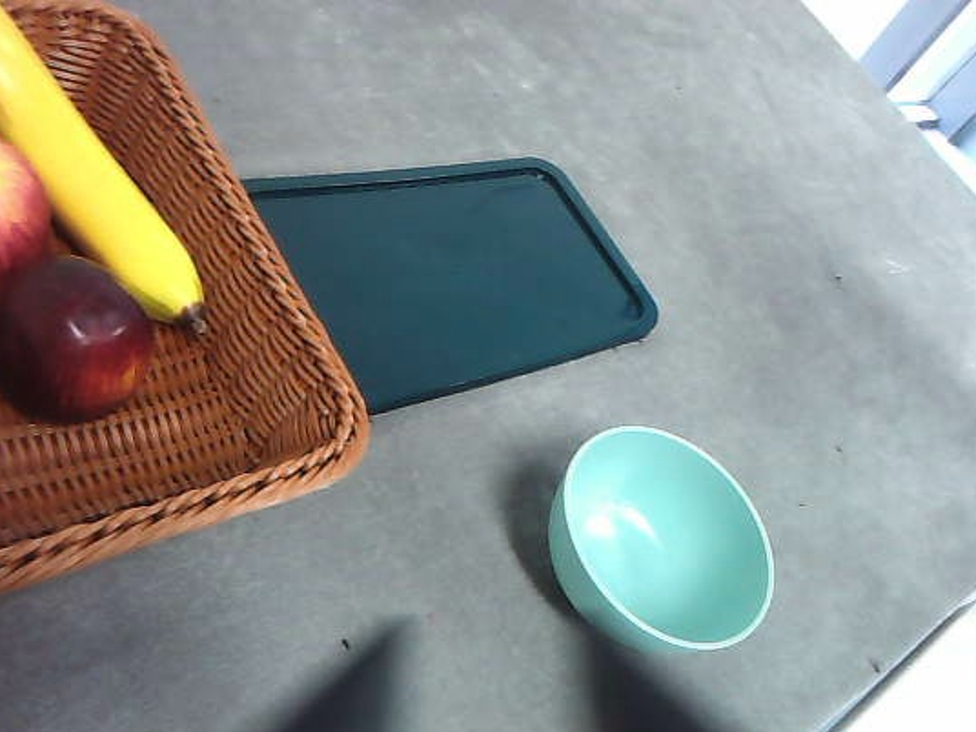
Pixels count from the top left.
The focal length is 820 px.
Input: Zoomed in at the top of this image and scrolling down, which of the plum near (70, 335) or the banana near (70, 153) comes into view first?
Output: the banana
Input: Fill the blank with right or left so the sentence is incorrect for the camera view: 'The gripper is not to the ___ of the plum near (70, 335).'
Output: right
